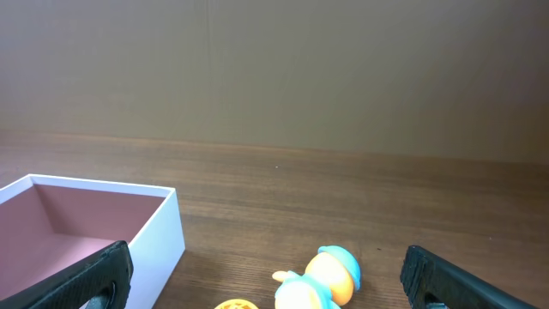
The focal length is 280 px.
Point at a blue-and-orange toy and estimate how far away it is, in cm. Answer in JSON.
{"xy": [321, 290], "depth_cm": 24.9}
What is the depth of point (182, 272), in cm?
31.6
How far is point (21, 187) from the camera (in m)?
0.325
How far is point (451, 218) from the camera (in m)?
0.412
